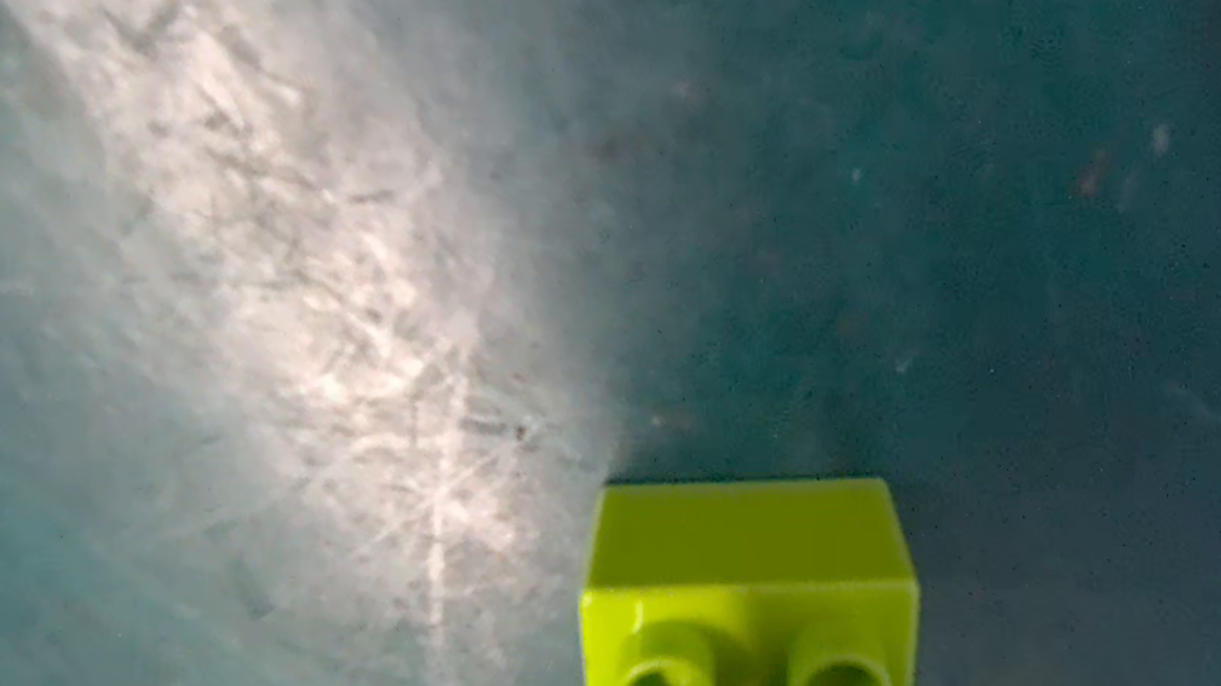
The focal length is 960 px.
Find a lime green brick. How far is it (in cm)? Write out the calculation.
Pixel: (751, 588)
Endpoints: (581, 615), (917, 607)
Size in the image = sqrt((917 - 581)^2 + (615 - 607)^2) = 336 px
Real size: about 3.0 cm
Distance from the camera = focal length * real size / size in the image = 960 * 3.0 / 336 = 8.6 cm
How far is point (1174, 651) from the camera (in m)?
0.118
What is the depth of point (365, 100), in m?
0.088
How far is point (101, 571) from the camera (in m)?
0.106
